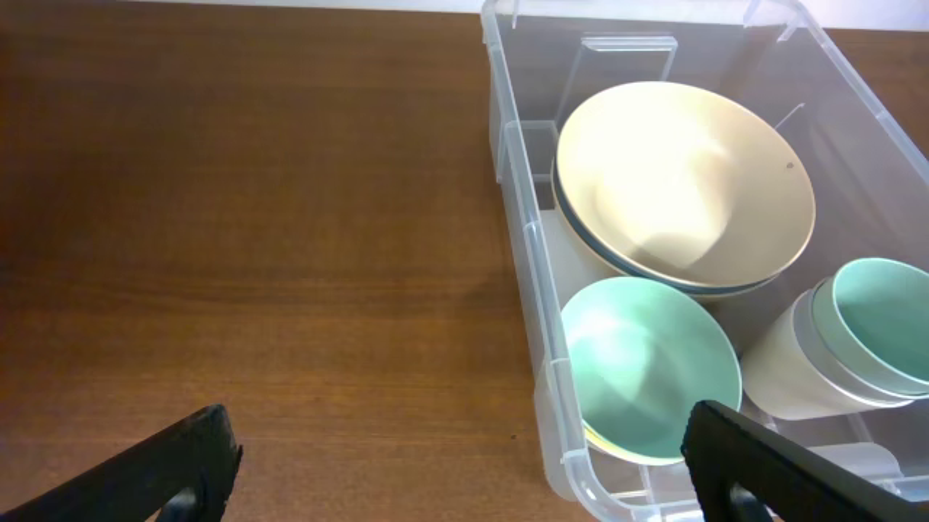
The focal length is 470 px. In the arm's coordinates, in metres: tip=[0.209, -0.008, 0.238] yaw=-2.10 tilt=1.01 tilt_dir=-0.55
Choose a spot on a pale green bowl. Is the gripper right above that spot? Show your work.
Pale green bowl: pixel (649, 348)
Going straight down, the gripper lands at: (443, 513)
Gap right in the picture ≈ 0.149 m
Gap up in the picture ≈ 0.109 m
Picture right, in the arm's axes = (cos(yaw), sin(yaw)) = (cos(-2.10), sin(-2.10)) = (-0.505, -0.863)
Picture up, in the arm's axes = (-sin(yaw), cos(yaw)) = (0.863, -0.505)
Move = gap right × picture right + gap up × picture up = 0.149 × (-0.505, -0.863) + 0.109 × (0.863, -0.505) = (0.019, -0.184) m
Goal = tip + move = (0.209, -0.008) + (0.019, -0.184) = (0.228, -0.192) m
Length of the move = √(0.019² + (-0.184)²) = 0.185 m
Lined up (within 0.02 m)? 0.185 ≥ 0.02, so no
